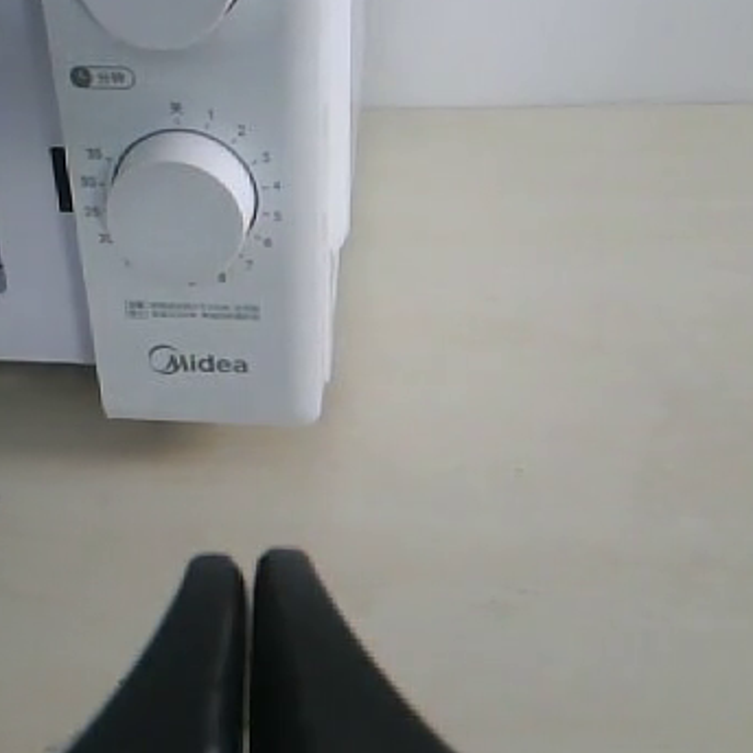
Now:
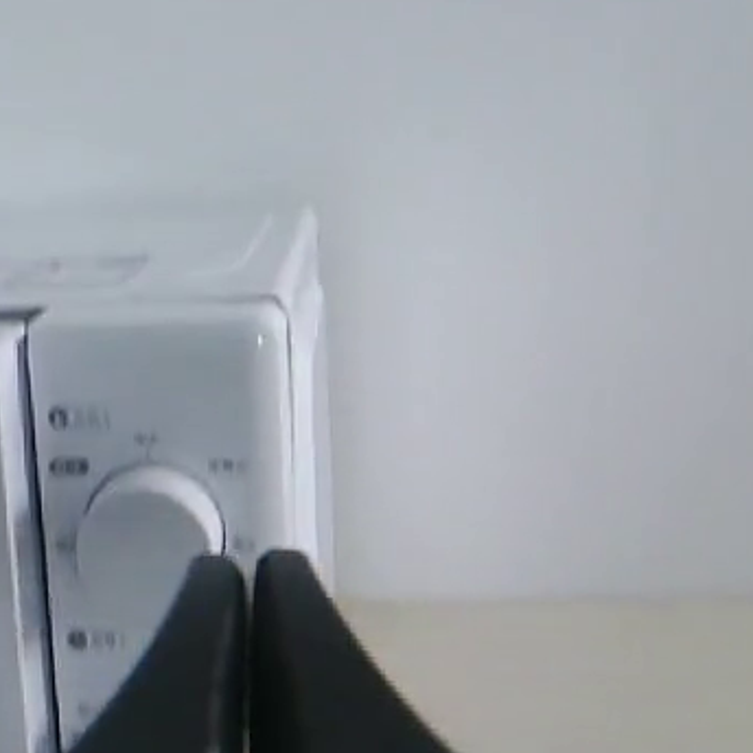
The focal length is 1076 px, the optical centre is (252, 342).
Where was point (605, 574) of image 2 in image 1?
[651, 79]
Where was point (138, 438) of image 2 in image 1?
out of view
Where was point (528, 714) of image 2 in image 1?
[553, 213]
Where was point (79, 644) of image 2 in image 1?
[83, 82]
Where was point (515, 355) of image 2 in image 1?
out of view
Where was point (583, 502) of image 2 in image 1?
out of view
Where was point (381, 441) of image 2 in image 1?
out of view
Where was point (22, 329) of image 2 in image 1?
out of view
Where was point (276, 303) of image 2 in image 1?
out of view
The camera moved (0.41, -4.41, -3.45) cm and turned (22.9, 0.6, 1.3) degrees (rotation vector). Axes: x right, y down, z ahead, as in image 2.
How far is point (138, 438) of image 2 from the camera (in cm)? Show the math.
Same point in image 1: out of view, so can't triangulate
Estimated depth ≈ 33.6 cm
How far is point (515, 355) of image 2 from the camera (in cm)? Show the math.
Same point in image 1: out of view, so can't triangulate
Estimated depth ≈ 63.7 cm
